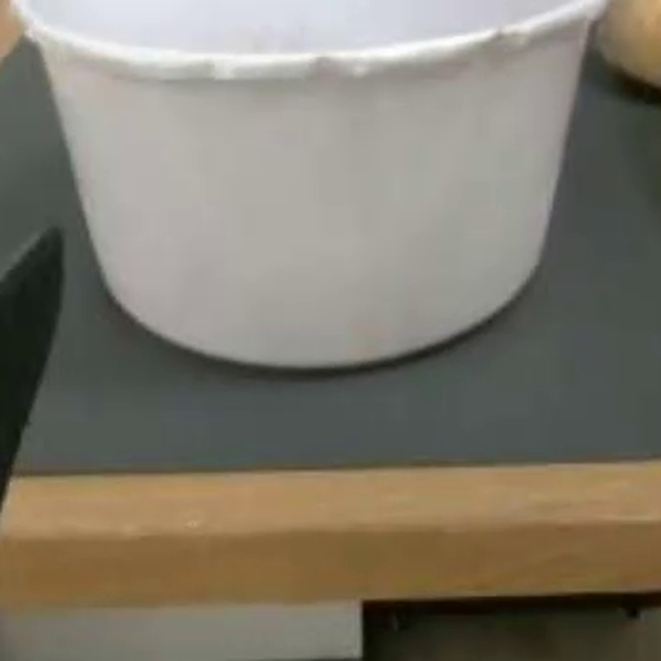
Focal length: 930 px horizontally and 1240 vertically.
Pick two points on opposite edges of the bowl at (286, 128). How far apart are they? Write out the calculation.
True span ≈ 17.9 cm
Opposite edges: (61, 128), (568, 128)
Span in the image = 568 − 61 = 507 px
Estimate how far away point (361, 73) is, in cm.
27.5
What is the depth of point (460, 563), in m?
0.30
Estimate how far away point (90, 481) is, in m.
0.31
